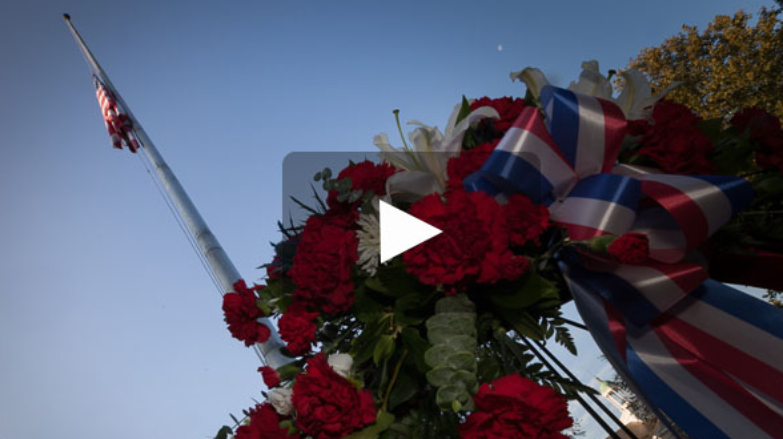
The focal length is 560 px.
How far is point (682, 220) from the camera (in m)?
0.353
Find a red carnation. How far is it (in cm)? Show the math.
Location: (464, 242)
Endpoints: (410, 212), (529, 264)
Size in the image = √((529 - 410)² + (264 - 212)²) = 130 px
Real size ≈ 8.0 cm
Distance from the camera = focal length · real size / size in the image = 560 · 8.0 / 130 = 34.5 cm
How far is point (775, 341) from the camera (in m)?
0.353
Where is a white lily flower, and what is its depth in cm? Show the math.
Location: (603, 88)
Endpoints: (512, 73), (663, 96)
Size in the image = √((663 - 512)² + (96 - 73)²) = 153 px
Real size ≈ 11.3 cm
Distance from the camera = focal length · real size / size in the image = 560 · 11.3 / 153 = 41.4 cm
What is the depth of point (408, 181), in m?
0.388
